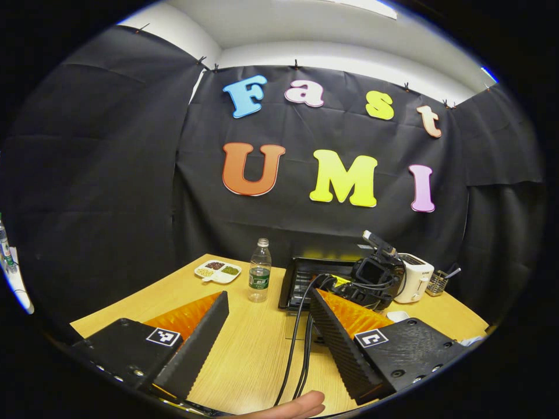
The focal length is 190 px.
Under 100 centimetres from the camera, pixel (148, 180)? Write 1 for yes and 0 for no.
1

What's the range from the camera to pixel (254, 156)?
88.5 centimetres.

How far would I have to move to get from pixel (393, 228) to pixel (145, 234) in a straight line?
approx 117.4 centimetres

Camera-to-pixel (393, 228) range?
Approximately 79.1 centimetres.

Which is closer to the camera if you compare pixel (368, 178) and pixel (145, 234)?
Pixel (145, 234) is closer.

